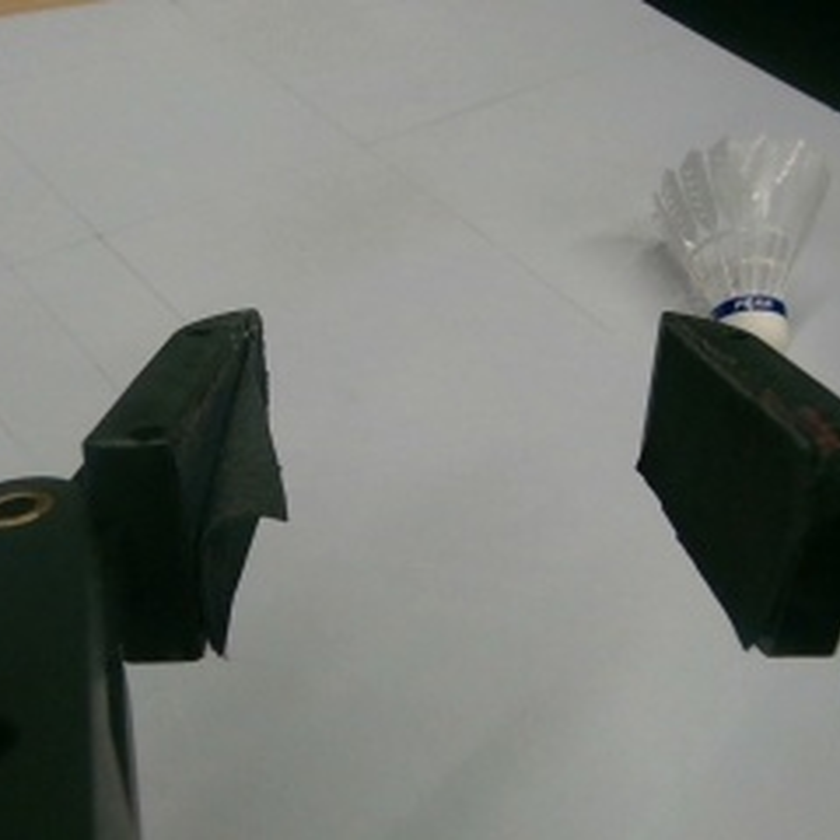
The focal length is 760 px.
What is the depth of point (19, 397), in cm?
20.9
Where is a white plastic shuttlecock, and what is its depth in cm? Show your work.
Position in the image: (743, 194)
Opposite edges: (658, 211), (800, 247)
Span in the image = √((800 − 658)² + (247 − 211)²) = 146 px
Actual span ≈ 5.2 cm
Distance from the camera = focal length × actual span ÷ span in the image = 760 × 5.2 ÷ 146 = 27.1 cm
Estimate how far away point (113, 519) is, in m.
0.078
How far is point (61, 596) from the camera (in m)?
0.064
